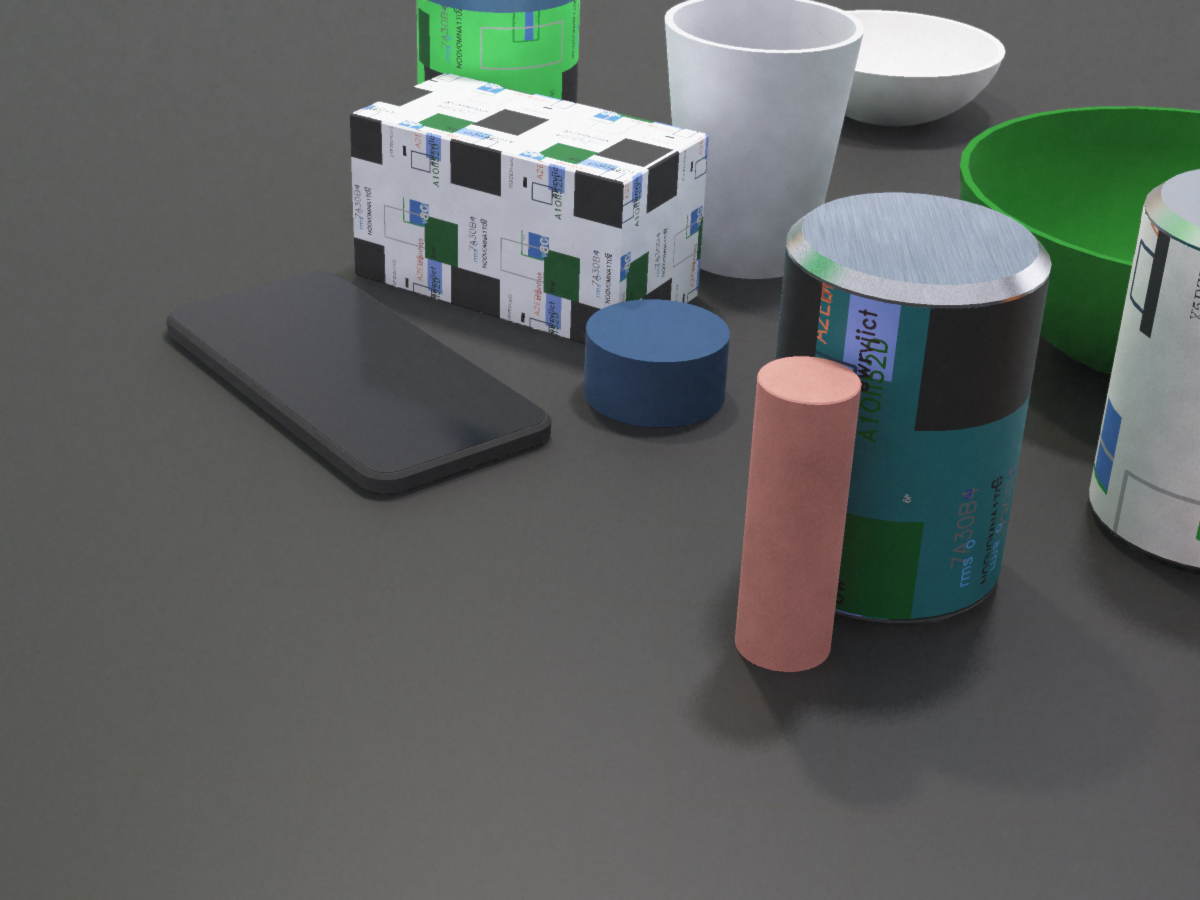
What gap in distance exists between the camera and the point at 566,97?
30.72 inches

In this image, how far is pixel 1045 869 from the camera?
0.454 meters

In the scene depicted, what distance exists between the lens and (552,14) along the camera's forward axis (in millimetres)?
754

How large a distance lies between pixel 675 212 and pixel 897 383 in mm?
220

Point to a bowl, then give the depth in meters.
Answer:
[918, 55], 0.974 meters

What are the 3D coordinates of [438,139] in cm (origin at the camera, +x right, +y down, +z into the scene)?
(-6.1, -11.7, 69.6)

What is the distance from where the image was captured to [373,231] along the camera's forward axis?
0.732 metres

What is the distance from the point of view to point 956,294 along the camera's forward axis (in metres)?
0.489

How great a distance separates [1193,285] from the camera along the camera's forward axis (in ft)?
1.750

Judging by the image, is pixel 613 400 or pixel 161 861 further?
pixel 613 400

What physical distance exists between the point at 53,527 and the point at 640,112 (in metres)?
0.450

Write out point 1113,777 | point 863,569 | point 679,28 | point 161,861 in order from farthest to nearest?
point 679,28 → point 863,569 → point 1113,777 → point 161,861

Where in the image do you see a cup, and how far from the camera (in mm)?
(760, 117), 715 mm

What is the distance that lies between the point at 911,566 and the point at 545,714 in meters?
0.114

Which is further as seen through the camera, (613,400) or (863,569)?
(613,400)

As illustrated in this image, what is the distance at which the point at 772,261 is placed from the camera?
754mm

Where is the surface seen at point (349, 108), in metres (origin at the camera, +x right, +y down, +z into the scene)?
(-0.125, -0.171, 0.923)

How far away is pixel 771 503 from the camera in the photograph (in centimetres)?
49.7

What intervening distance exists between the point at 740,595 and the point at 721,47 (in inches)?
10.45
